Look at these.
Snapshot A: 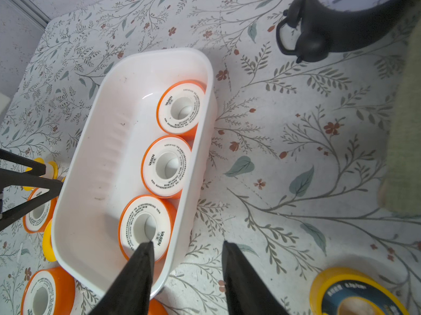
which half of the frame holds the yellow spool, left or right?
right
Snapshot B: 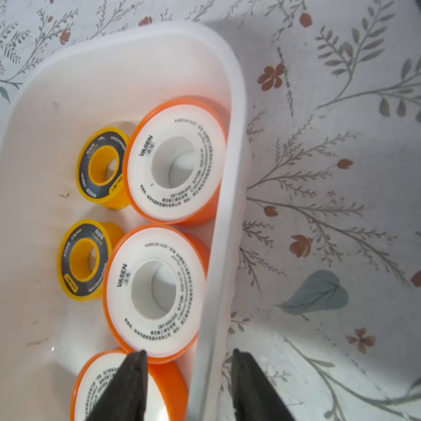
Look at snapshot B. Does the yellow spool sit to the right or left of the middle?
left
